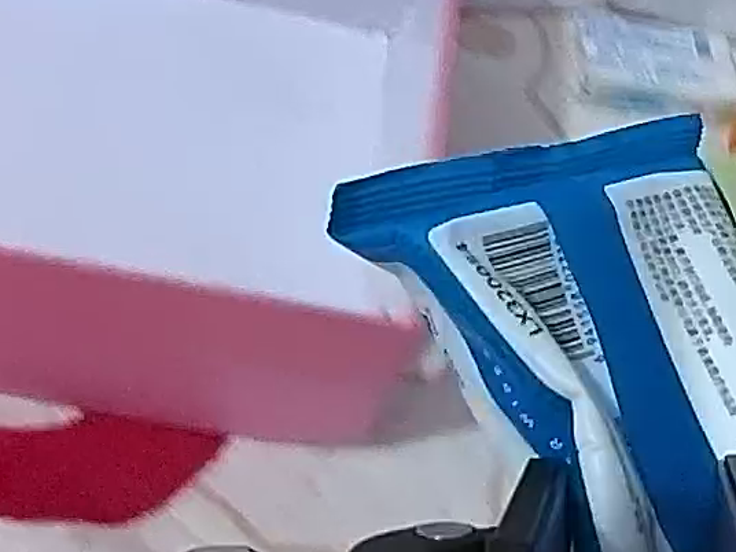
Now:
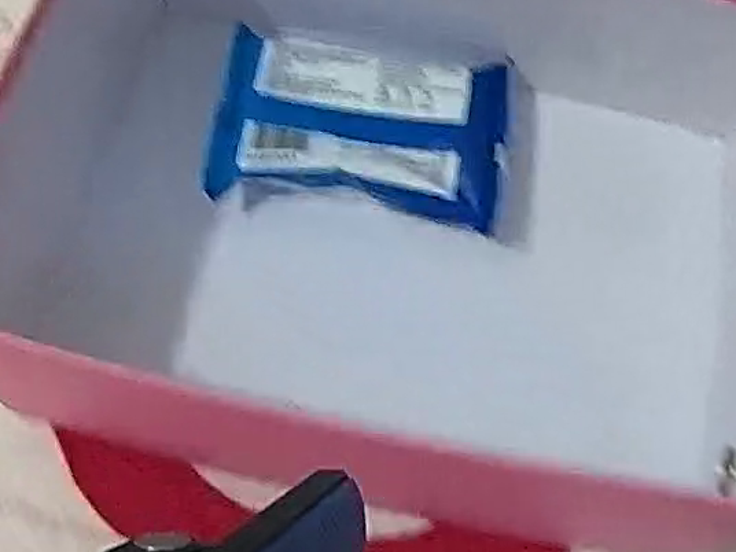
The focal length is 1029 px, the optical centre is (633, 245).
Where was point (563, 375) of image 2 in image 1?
[217, 258]
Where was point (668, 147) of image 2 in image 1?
[331, 44]
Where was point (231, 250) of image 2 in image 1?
out of view
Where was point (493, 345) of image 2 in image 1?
[146, 230]
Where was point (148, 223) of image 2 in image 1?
out of view
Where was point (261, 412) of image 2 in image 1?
out of view
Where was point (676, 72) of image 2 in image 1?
out of view
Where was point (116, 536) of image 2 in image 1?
out of view
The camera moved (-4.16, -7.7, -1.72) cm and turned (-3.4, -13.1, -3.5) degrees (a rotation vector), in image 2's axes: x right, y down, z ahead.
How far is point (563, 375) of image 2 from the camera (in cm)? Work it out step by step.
Same point in image 1: (217, 258)
Lens distortion: too large to triangulate
Estimated depth ≈ 41.2 cm
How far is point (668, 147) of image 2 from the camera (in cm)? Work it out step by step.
Same point in image 1: (331, 44)
Lens distortion: too large to triangulate
Estimated depth ≈ 47.2 cm
